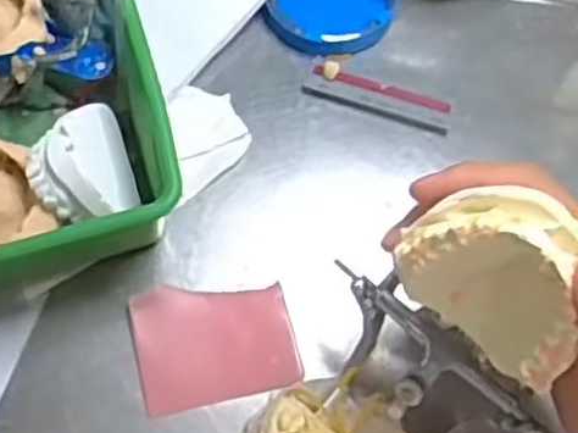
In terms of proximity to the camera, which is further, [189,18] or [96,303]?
[189,18]

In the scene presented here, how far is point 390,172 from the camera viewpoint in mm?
438

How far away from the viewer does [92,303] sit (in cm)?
41.0

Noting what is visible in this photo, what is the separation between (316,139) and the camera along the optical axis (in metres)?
0.45

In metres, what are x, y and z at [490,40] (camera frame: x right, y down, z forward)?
(0.117, -0.102, 0.484)

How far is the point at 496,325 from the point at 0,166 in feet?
0.82

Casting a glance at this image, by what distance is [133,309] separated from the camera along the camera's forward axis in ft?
1.32

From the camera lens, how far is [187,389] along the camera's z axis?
0.39 metres

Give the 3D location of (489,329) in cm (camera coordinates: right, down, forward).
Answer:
(7.0, 3.9, 30.2)

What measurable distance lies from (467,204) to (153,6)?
0.26 m

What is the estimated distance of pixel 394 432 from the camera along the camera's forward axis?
1.251ft

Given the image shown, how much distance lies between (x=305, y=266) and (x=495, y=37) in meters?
0.18

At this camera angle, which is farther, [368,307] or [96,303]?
[96,303]

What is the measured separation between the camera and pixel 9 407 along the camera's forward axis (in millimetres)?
392

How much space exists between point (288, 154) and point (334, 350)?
10.8cm

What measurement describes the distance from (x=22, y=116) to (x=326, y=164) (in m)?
0.16

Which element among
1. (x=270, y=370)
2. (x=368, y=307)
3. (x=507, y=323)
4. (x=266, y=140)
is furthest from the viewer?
(x=266, y=140)

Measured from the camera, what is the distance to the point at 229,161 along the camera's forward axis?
44.2 centimetres

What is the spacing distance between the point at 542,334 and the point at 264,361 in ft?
0.51

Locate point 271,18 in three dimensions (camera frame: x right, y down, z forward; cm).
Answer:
(-1.0, -11.3, 47.2)

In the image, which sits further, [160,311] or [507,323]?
[160,311]

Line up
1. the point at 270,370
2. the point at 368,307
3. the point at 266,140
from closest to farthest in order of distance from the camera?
1. the point at 368,307
2. the point at 270,370
3. the point at 266,140

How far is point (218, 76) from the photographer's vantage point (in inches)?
18.14
